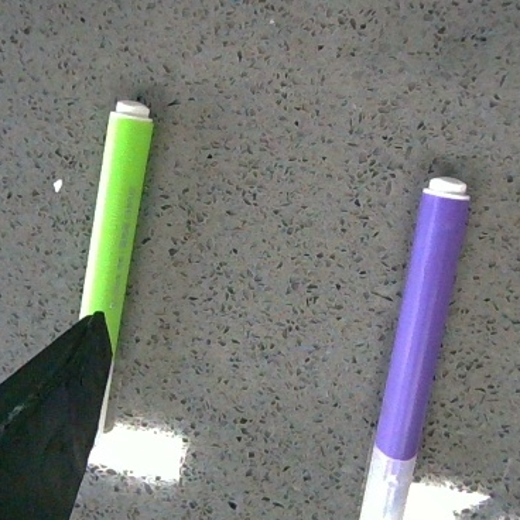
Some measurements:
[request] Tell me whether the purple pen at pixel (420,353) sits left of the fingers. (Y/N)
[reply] N
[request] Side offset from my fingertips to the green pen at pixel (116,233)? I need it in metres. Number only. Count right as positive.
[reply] -0.064
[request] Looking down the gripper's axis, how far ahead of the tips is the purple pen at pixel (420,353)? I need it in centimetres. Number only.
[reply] 6.3
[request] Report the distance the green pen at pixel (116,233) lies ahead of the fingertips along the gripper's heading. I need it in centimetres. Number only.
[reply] 9.0
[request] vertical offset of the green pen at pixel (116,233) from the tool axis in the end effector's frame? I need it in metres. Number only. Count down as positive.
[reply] 0.035
